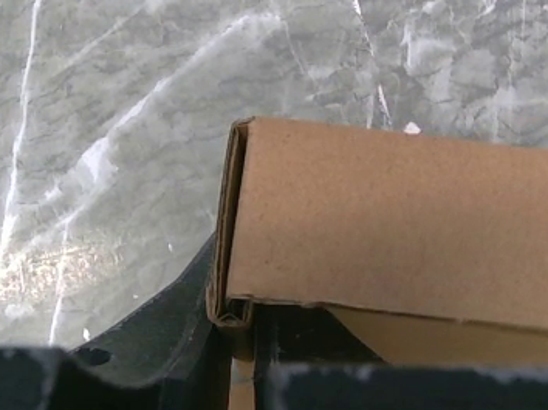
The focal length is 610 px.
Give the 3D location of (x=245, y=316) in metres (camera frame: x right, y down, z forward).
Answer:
(-0.004, 0.017, 0.095)

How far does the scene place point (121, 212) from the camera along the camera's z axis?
21.2 cm

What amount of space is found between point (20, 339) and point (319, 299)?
0.459ft

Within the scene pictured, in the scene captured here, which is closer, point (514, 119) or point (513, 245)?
point (513, 245)

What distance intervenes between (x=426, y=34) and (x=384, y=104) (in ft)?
0.12

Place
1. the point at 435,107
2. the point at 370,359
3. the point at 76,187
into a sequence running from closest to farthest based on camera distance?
the point at 370,359 < the point at 76,187 < the point at 435,107

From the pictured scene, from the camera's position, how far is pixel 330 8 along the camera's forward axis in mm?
244

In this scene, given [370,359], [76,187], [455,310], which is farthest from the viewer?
[76,187]

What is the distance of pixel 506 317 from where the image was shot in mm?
96

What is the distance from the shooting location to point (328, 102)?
0.23m

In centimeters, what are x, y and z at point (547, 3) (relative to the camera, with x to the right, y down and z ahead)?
(12.2, -9.0, 26.5)

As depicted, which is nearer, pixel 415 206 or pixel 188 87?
pixel 415 206

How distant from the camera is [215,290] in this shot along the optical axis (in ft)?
0.33

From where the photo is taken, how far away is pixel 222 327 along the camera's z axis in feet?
0.31

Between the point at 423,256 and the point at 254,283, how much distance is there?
0.090 feet

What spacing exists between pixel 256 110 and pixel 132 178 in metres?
0.05

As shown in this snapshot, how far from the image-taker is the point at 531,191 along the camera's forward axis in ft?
0.34

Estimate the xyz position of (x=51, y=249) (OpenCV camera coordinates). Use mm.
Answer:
(-75, 15, 205)

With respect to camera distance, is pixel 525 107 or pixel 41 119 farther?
pixel 525 107

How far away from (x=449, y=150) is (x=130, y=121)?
142mm

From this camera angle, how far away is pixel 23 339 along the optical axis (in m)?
0.20

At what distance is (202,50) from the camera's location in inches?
9.03
